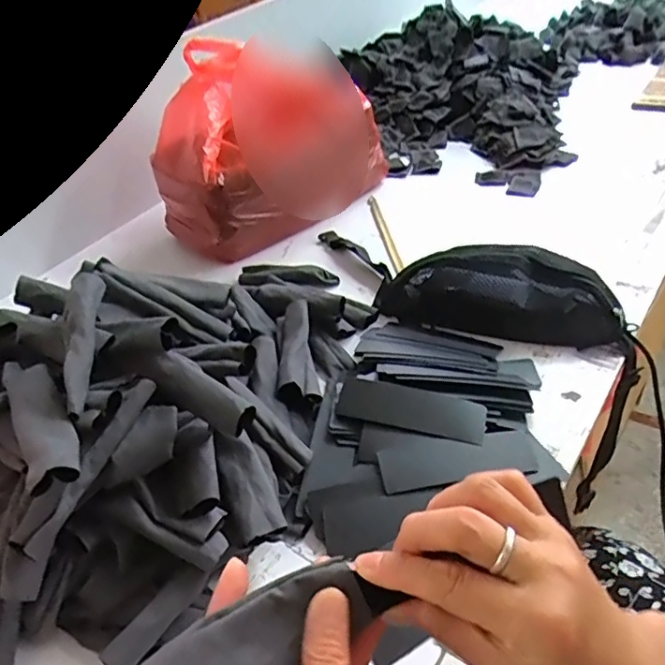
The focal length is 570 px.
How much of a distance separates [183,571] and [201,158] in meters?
0.562

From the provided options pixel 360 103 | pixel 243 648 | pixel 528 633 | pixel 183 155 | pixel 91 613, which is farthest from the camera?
pixel 360 103

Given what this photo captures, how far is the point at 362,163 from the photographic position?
99.8cm

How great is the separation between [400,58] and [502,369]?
2.997ft

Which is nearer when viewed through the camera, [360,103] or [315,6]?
[360,103]

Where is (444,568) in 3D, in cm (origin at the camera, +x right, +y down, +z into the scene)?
(4.9, 10.4, 24.6)

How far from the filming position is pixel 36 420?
44.1cm

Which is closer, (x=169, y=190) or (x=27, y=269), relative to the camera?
(x=169, y=190)

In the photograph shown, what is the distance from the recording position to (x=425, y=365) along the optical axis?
0.621m

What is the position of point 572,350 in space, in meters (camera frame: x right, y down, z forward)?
(0.279, 0.021, 0.656)

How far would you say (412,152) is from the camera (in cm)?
111.7

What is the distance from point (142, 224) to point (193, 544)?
0.685 m

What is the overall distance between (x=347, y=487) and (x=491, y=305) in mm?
301

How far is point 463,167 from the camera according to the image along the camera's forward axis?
1.032 metres

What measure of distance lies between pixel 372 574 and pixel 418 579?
24mm

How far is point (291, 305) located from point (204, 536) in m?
0.325

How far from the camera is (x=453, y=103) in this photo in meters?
1.144

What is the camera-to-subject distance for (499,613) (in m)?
0.233

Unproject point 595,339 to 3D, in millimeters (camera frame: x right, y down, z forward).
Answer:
(305, 8, 656)

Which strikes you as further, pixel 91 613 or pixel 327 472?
pixel 327 472

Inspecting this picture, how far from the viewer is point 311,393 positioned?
0.611 m

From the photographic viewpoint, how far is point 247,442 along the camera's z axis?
20.26 inches

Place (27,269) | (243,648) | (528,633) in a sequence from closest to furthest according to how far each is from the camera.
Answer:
(528,633), (243,648), (27,269)
